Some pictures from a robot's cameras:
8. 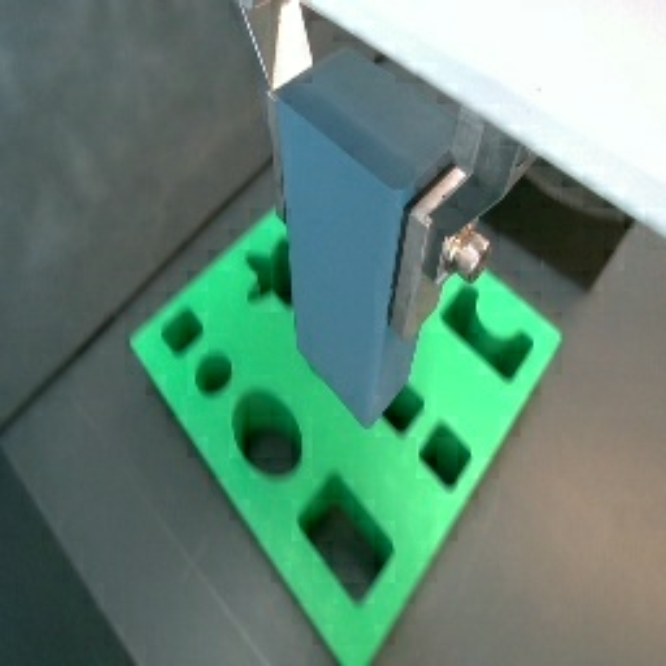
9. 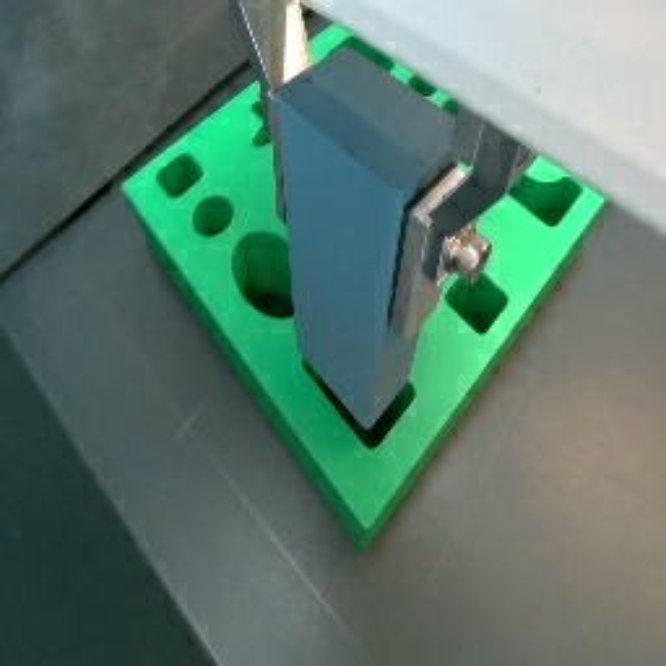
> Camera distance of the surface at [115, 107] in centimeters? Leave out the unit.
33.7
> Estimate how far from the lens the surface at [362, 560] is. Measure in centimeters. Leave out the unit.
22.1
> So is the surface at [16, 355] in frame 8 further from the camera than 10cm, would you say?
Yes.
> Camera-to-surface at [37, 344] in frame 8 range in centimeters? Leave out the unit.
33.5
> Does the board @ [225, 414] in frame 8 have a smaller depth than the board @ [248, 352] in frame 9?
No.
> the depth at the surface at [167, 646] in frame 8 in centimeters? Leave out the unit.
26.2
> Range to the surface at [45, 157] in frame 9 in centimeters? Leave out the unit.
31.4
